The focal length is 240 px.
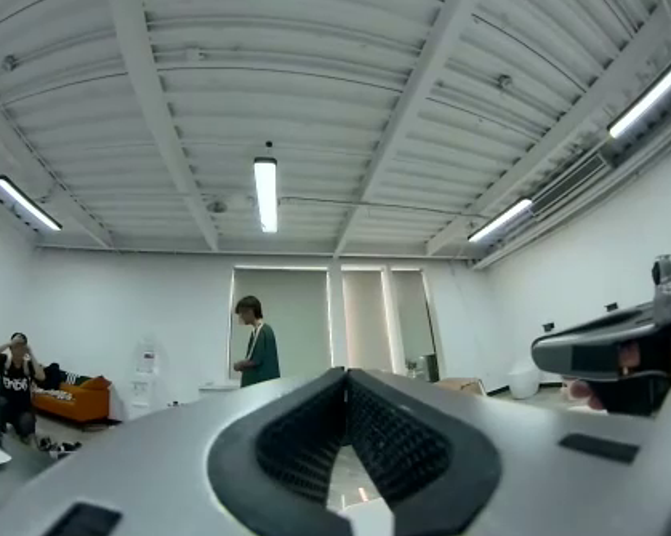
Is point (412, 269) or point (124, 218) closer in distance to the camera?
point (124, 218)

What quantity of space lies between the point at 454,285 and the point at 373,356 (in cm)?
219.1

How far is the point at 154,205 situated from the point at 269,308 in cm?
228.9

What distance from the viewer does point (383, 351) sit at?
403.8 cm

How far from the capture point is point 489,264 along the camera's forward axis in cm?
473.4

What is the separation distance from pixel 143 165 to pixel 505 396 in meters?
6.312

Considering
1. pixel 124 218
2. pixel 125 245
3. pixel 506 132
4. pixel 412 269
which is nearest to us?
pixel 506 132

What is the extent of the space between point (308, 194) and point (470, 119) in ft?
6.354

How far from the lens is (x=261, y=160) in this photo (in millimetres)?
1830

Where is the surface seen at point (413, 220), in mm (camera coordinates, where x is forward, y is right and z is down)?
(3565, 1216, -739)

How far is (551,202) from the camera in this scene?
2.598 m

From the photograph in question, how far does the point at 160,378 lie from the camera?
2.967 m

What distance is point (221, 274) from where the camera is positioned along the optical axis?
3784 millimetres

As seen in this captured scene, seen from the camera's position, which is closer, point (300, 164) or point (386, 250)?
point (300, 164)

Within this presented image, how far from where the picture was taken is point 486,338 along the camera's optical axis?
4292 millimetres

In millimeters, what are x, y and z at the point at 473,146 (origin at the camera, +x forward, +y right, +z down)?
(2131, 1451, -1270)

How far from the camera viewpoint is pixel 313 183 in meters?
2.637

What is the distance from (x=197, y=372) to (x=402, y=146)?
397.2 centimetres

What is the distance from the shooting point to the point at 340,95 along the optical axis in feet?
5.292

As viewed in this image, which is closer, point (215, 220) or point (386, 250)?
point (215, 220)

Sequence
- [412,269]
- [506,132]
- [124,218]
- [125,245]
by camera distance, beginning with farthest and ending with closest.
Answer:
[412,269] > [125,245] > [124,218] > [506,132]

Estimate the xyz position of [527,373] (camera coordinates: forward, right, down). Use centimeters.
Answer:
(318.9, 313.9, 180.8)

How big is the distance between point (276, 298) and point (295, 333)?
26.00 inches
